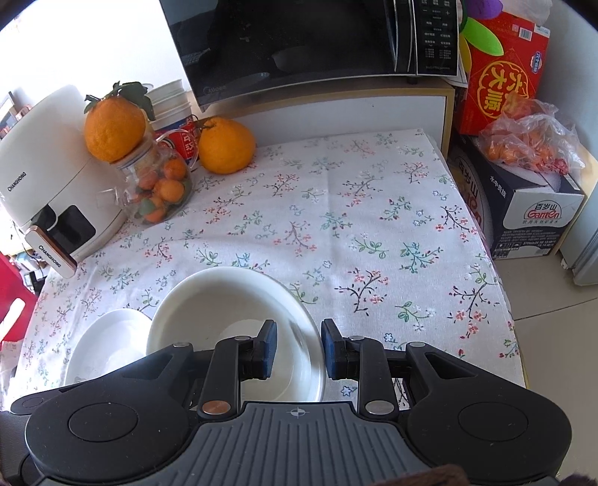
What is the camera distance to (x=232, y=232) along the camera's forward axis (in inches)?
14.90

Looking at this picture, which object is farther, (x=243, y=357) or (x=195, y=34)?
(x=195, y=34)

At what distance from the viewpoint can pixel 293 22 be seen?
0.31m

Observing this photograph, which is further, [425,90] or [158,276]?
[425,90]

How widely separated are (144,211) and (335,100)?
1.262ft

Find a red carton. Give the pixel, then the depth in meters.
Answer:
(501, 86), 0.431 meters

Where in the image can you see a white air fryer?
(49,175)

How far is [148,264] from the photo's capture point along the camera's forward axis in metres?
0.37

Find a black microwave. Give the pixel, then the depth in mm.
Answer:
[299,49], 344 mm

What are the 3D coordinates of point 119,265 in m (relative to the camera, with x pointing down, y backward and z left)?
(0.010, -0.387, 0.293)

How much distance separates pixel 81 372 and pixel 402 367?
359 millimetres

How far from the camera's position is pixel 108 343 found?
269 millimetres

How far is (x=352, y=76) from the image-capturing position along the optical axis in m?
0.37

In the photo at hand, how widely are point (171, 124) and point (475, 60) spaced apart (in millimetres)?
643

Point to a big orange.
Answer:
(113,131)

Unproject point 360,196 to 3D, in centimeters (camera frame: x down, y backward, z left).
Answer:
(-8.6, -37.2, -8.4)

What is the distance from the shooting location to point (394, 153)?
0.43 metres

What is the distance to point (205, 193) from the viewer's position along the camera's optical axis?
0.44m

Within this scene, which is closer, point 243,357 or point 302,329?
point 243,357

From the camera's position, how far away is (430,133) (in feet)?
1.58

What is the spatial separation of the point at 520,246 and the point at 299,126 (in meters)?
0.62
